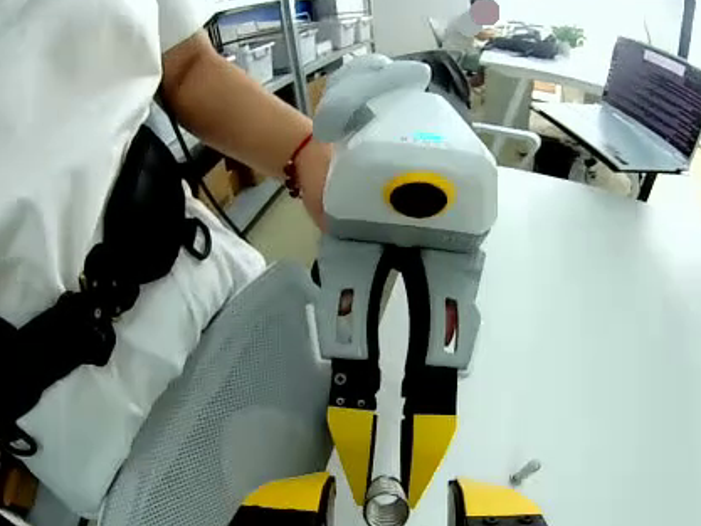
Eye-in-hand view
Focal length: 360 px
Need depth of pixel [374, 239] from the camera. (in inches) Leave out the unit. 7
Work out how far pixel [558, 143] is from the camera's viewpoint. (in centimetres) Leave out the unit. 205
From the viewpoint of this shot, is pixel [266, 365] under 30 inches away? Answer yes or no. Yes.
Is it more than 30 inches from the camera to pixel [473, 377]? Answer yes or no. No.
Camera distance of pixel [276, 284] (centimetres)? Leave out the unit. 35
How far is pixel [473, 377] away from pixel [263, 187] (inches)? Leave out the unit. 68
